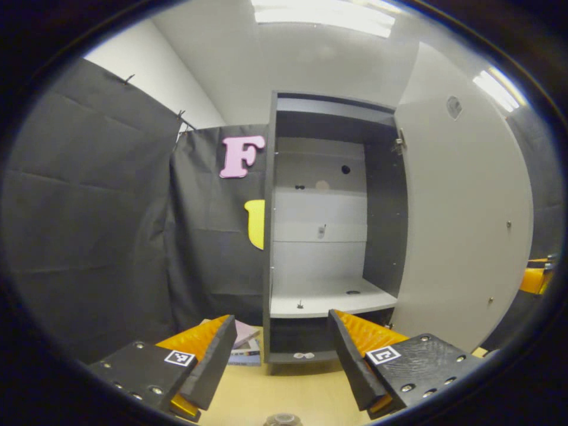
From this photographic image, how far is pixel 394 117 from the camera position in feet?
1.518

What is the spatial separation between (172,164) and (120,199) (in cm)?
51.7

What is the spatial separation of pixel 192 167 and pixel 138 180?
15.96 inches

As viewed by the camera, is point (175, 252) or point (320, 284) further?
point (175, 252)

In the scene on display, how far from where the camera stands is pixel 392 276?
19.11 inches

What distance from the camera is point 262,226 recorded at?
1.090m

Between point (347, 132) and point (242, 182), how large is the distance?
75.5 centimetres

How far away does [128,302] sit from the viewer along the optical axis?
656 mm

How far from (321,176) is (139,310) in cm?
125.1

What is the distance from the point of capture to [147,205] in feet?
3.091

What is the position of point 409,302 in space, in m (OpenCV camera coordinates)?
(0.334, 0.263, 0.368)

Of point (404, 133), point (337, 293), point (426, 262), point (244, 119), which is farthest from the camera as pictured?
point (244, 119)

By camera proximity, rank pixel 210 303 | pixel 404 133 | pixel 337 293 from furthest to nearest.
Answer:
pixel 210 303 → pixel 337 293 → pixel 404 133

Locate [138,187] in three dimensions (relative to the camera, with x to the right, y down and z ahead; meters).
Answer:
(-0.860, -0.179, 0.872)

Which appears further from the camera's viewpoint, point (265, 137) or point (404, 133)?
point (265, 137)

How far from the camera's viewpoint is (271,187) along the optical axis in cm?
41.2

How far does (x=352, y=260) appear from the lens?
0.708 metres

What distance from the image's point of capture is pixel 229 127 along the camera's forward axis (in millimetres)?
1312

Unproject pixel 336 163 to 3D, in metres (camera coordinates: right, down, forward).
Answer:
(0.223, -0.235, 0.749)

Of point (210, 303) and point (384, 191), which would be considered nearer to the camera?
point (384, 191)

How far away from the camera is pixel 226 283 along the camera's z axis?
1008mm

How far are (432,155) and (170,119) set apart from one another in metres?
1.649

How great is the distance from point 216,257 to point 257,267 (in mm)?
250
